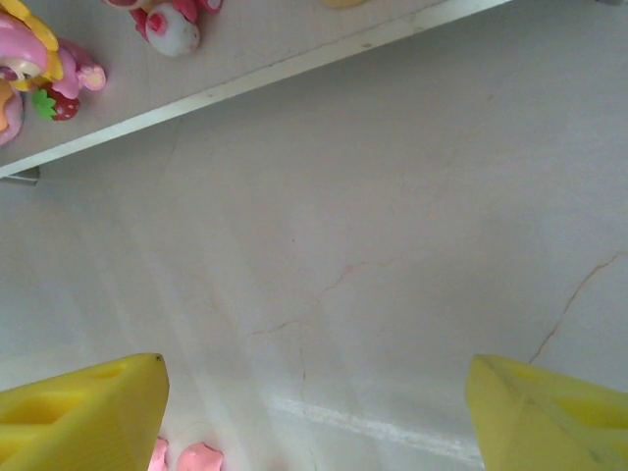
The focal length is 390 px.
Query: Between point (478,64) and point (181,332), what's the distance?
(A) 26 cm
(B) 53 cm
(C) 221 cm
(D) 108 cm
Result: (A) 26 cm
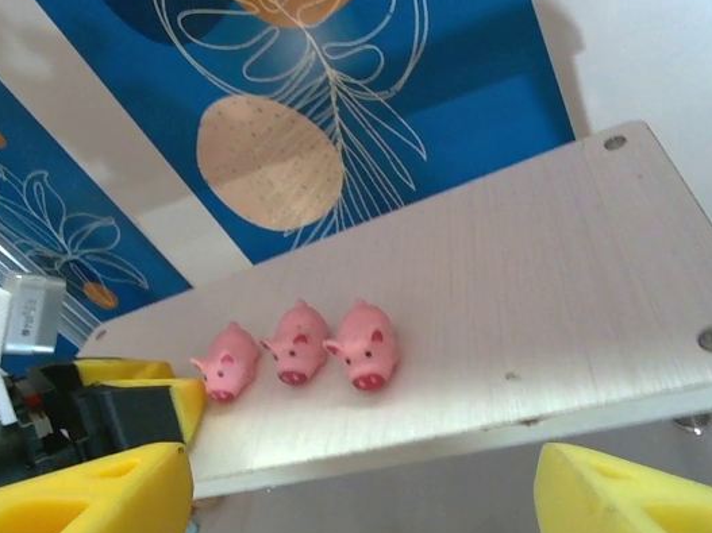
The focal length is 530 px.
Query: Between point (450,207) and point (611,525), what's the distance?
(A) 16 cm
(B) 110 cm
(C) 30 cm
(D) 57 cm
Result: (C) 30 cm
